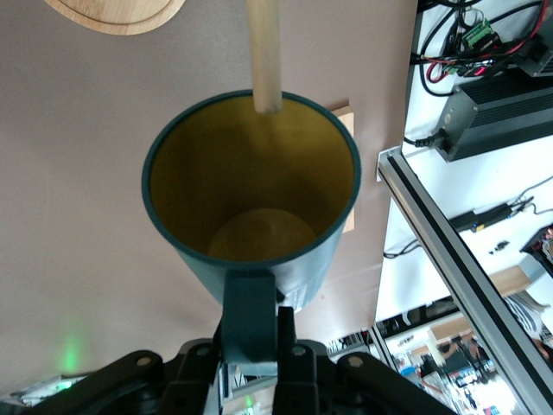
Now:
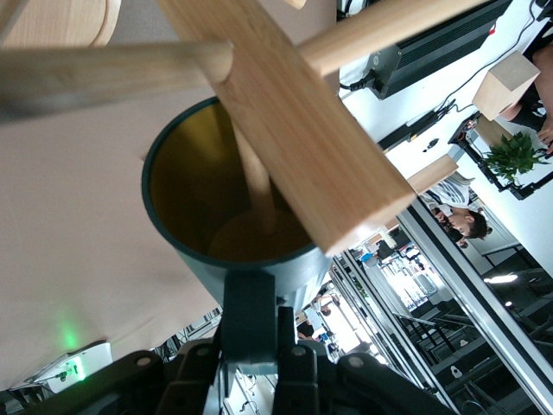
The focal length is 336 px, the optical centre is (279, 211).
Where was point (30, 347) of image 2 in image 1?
[27, 353]
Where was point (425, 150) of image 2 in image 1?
[492, 251]
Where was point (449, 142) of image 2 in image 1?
[522, 250]
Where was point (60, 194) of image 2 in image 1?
[96, 175]
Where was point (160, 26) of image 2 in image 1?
[230, 15]
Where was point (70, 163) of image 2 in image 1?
[114, 142]
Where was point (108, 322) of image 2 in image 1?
[111, 351]
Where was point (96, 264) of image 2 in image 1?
[114, 272]
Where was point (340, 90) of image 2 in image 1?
[404, 144]
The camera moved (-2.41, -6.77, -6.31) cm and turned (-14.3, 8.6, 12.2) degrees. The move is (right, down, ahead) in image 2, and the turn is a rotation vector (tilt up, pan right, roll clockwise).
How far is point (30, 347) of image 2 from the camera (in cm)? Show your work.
Same point in image 1: (27, 353)
Lens distortion: small
Corrected for the turn = (27, 353) rotated by (14.3, -8.6, -12.2) degrees = (-2, 329)
Disparity in x = -2 − 30 = -32 px
Pixels from centre = -2 − 279 = -281 px
Depth = (focal length × move right − pixels from centre × move ahead) ÷ disparity = (336 × (-2.41) − (-281) × (-6.31)) ÷ (-32) = (-809.76 − 1773.11) ÷ (-32) = -2582.87 ÷ (-32) = 80.7 cm
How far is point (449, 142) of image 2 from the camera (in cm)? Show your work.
Same point in image 1: (522, 250)
Lens distortion: small
Corrected for the turn = (522, 250) rotated by (14.3, -8.6, -12.2) degrees = (450, 123)
Disparity in y = 123 − 142 = -19 px
Pixels from centre = 123 − 211 = -88 px
Depth = (focal length × move down − pixels from centre × move ahead) ÷ disparity = (336 × (-6.77) − (-88) × (-6.31)) ÷ (-19) = (-2274.72 − 555.28) ÷ (-19) = -2830 ÷ (-19) = 148.9 cm
